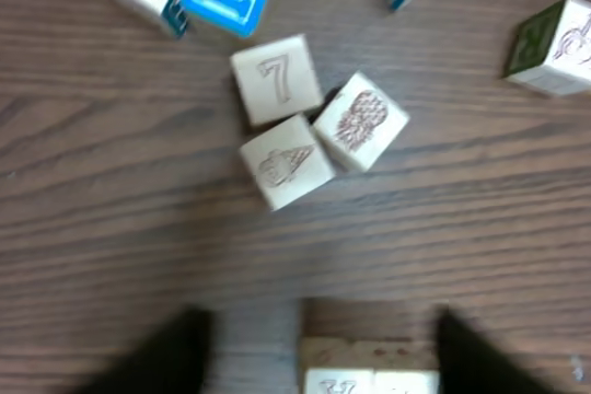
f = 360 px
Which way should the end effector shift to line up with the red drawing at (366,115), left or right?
Right.

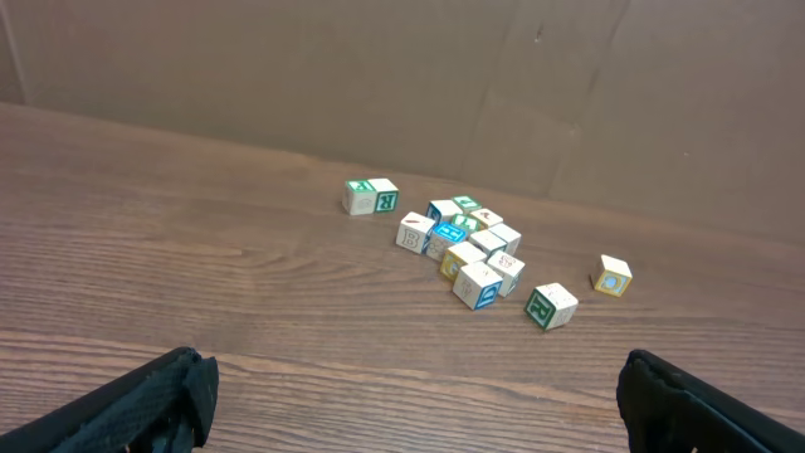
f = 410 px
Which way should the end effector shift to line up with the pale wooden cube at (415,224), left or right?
Right.

